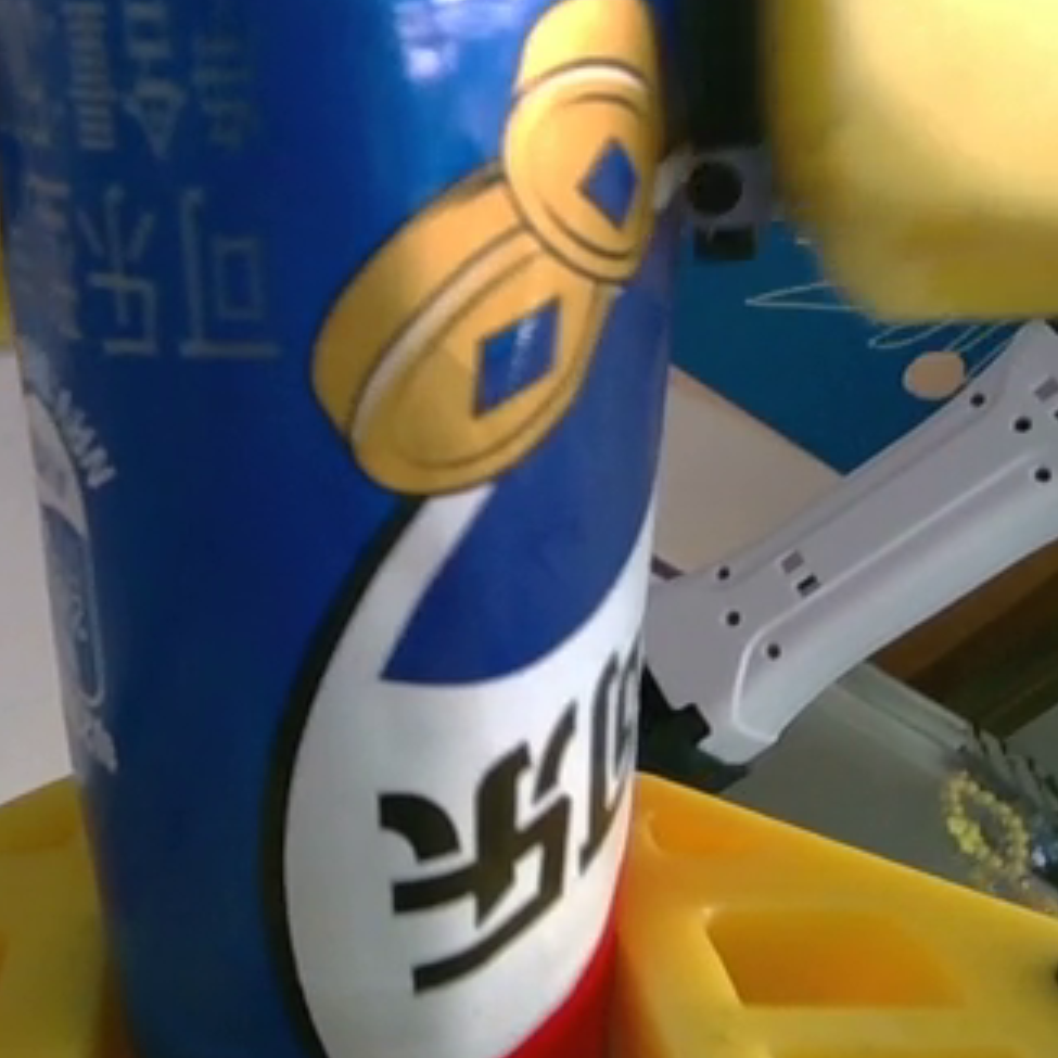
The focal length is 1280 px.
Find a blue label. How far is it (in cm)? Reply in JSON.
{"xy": [336, 151], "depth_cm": 4.6}
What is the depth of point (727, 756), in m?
0.471
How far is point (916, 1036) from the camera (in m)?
0.058
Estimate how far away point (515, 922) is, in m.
0.059
